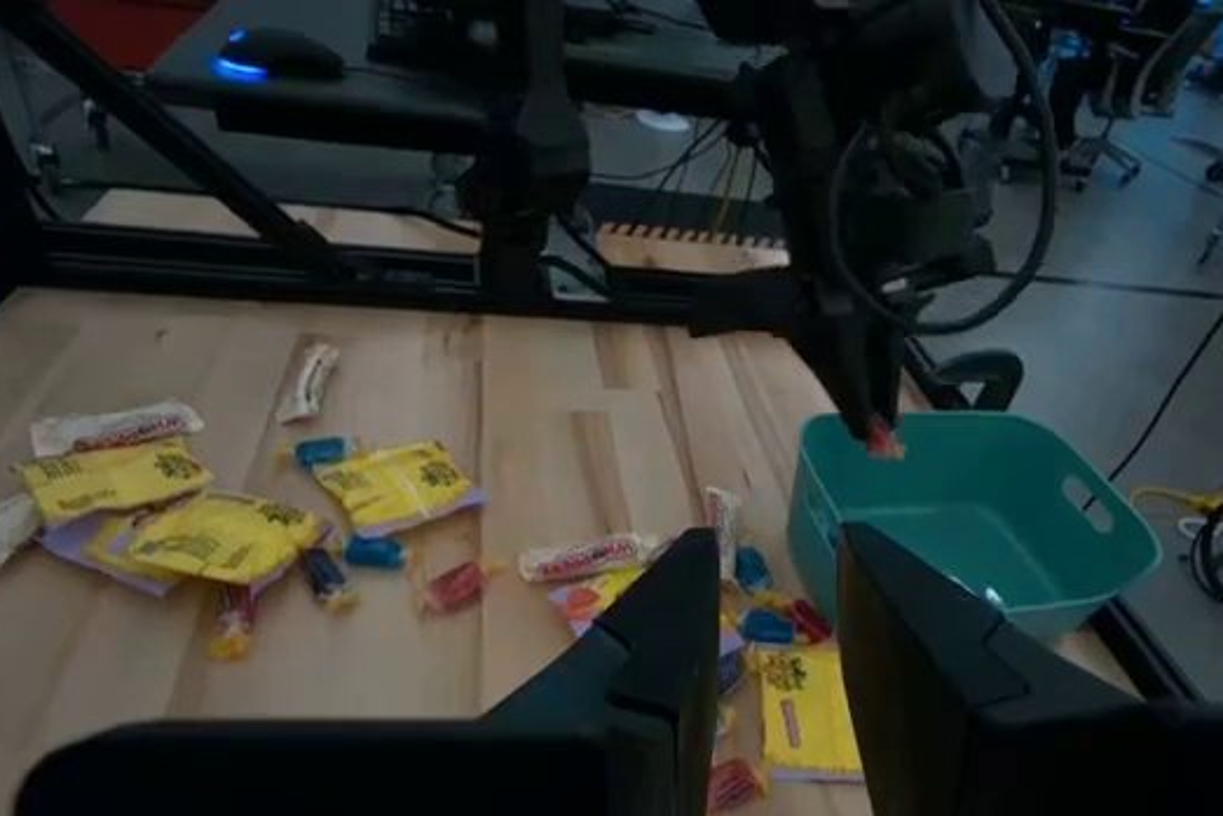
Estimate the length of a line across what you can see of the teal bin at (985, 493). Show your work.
Actual span ≈ 21.8 cm
Edges: (793, 505), (1153, 538)
Apparent span = √((1153 - 793)² + (538 - 505)²) = 362 px
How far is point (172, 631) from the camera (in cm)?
36.8
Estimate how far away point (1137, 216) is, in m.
4.291
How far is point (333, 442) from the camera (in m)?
0.482
